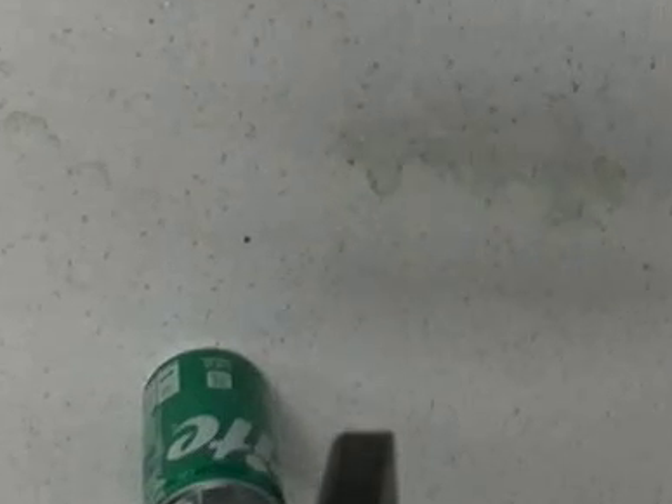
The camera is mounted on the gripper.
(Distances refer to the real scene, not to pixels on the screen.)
> How far is point (25, 468) to point (80, 233)? A rough figure will do.
Around 5 in.
> Work out how far point (424, 7) is from point (603, 277). A rough figure will do.
Around 6 in.
> Give me the range from the camera to point (424, 7). A rough figure will do.
Around 21 in.
> quick check: point (223, 183) or point (572, 459) closer to cam?
Point (223, 183).
> Can you tell how far point (612, 484) is from the camera? A rough figure will do.
Around 26 in.
> What's the camera depth reading for point (603, 277)? A rough figure will do.
Around 24 in.
> Find out if point (80, 233) is farther than 30 in from the camera
No.
